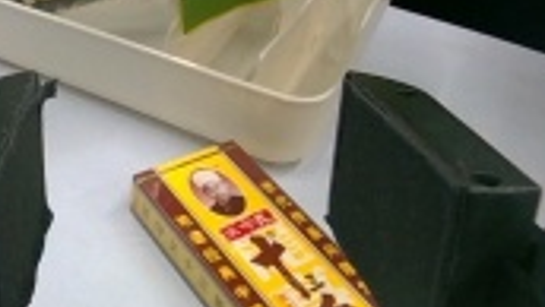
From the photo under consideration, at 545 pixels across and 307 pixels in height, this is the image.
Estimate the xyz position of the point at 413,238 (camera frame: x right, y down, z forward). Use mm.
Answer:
(18, 11, 93)

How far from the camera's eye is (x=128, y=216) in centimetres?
32.5

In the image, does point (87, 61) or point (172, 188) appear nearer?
point (172, 188)

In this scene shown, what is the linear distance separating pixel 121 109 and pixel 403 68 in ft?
0.639

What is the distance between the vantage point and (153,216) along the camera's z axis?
307mm

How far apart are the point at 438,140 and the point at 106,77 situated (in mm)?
293

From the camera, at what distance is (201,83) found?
0.341 meters

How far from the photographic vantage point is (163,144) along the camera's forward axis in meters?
0.368

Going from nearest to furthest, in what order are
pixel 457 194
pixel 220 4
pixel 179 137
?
1. pixel 457 194
2. pixel 220 4
3. pixel 179 137

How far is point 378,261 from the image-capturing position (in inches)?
4.09

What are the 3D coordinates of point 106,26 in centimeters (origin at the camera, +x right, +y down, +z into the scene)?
(-10.2, -7.7, 41.0)

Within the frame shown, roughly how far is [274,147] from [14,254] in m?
0.277

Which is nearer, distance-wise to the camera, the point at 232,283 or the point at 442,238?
the point at 442,238

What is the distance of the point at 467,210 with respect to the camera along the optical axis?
84mm

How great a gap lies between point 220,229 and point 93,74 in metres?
0.124

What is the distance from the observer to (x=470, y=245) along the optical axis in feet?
0.280

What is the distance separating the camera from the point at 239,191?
0.320 meters

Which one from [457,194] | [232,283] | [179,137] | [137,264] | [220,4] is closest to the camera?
[457,194]

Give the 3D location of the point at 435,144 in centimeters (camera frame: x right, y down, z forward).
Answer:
(2.0, -0.1, 9.3)

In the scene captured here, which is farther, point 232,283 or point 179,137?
point 179,137

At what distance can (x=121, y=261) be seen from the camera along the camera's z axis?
30.3cm

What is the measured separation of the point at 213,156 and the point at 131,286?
76mm

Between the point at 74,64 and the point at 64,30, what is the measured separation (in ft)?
0.074
